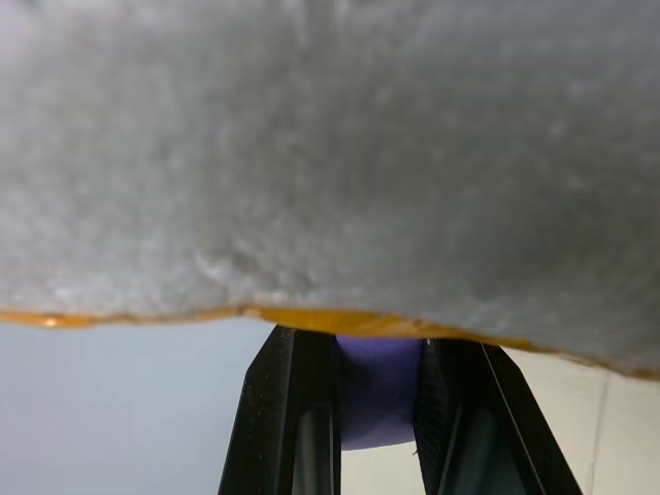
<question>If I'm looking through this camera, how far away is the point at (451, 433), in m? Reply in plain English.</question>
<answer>Seen from the camera, the point at (451, 433) lies at a depth of 0.064 meters.</answer>
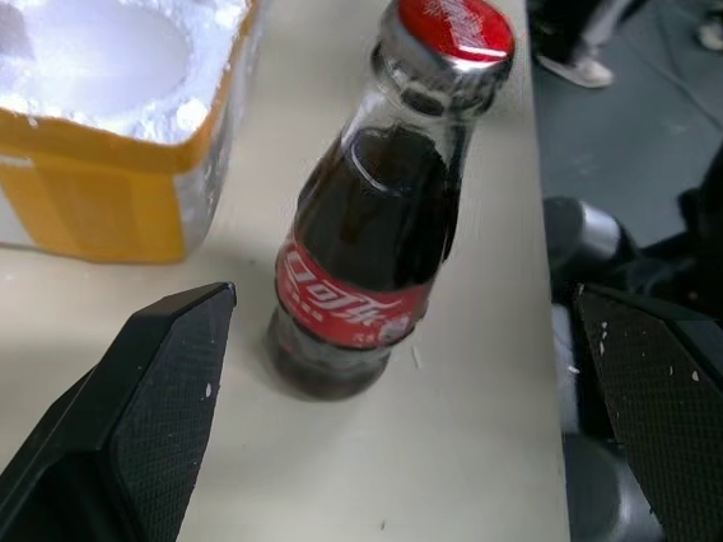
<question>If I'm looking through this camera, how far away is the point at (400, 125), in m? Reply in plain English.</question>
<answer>Seen from the camera, the point at (400, 125) lies at a depth of 0.113 meters.</answer>
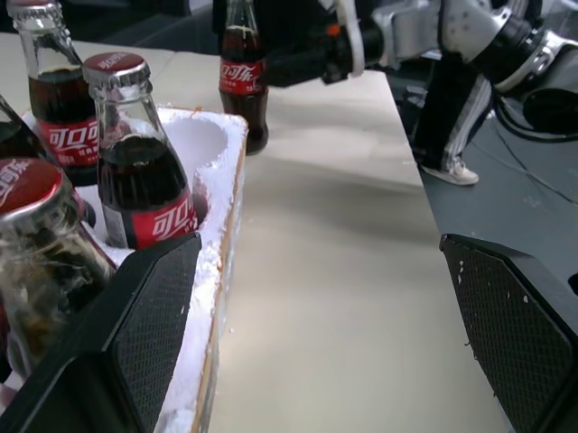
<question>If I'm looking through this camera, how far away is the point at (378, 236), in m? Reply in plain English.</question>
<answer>Seen from the camera, the point at (378, 236) lies at a depth of 0.344 meters.</answer>
